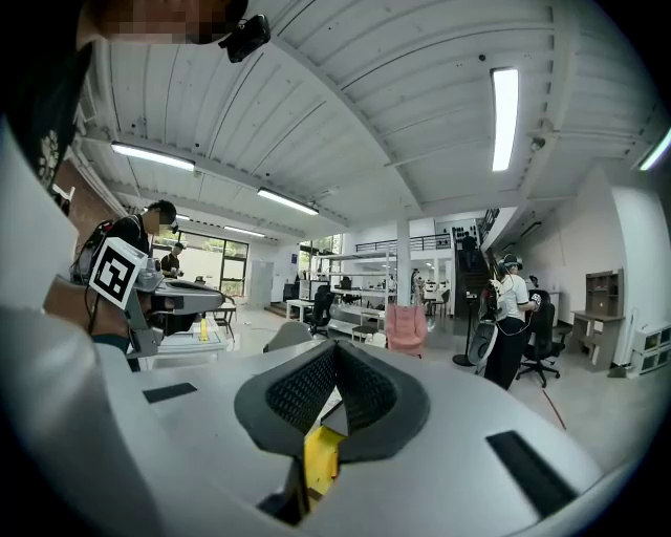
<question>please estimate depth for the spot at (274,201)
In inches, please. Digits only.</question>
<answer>130.7</answer>
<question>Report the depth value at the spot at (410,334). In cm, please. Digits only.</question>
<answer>231.0</answer>
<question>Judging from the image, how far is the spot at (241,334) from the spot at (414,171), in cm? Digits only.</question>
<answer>463.9</answer>
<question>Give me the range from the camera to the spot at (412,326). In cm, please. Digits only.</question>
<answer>240.5</answer>
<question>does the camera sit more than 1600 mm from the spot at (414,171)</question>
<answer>yes</answer>
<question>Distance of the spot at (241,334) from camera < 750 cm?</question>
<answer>yes</answer>
